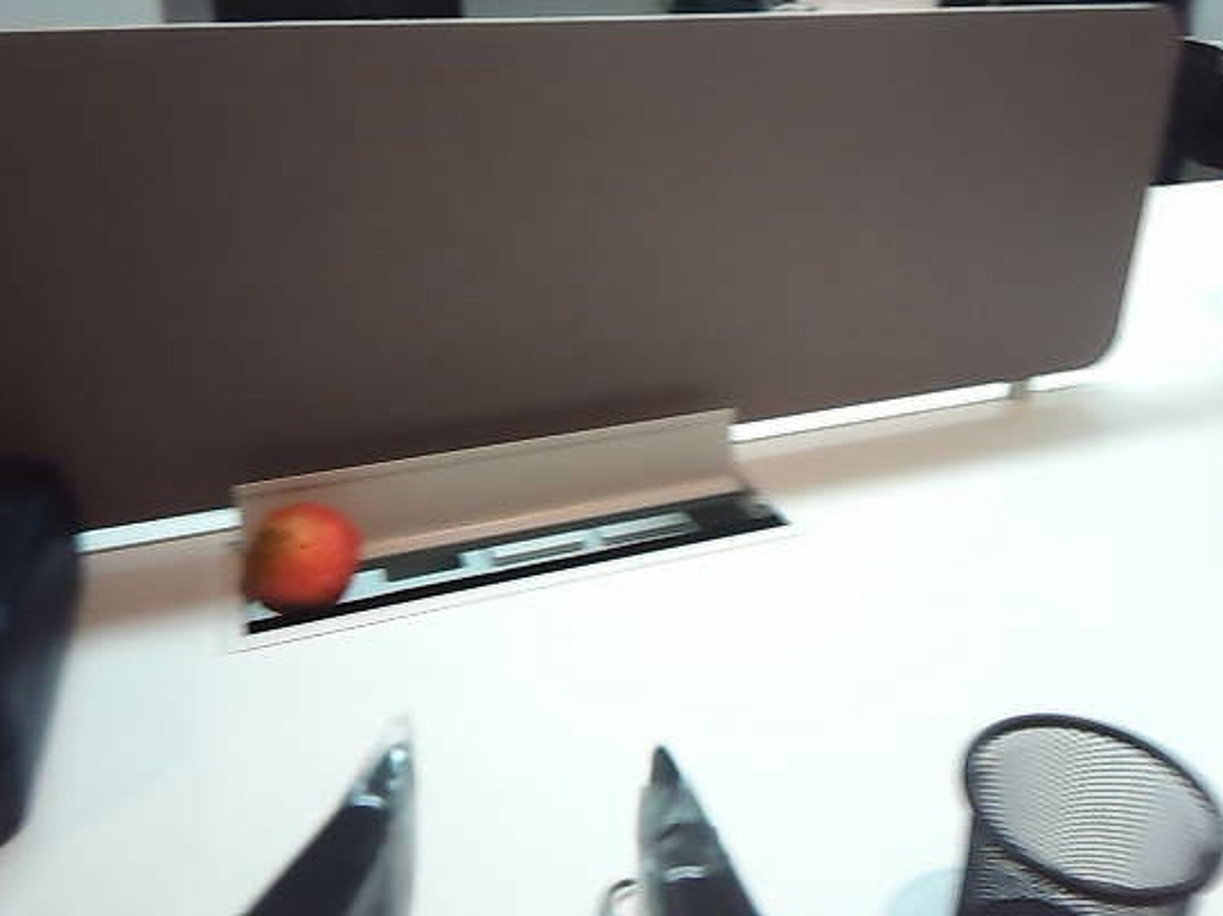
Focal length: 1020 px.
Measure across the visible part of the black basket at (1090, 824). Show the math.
True size: about 8.6 cm
Opposite edges: (973, 815), (1221, 815)
Apparent size = 1221 - 973 = 248 px
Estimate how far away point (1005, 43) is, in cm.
80.0
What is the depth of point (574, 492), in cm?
77.5
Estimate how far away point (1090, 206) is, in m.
0.890
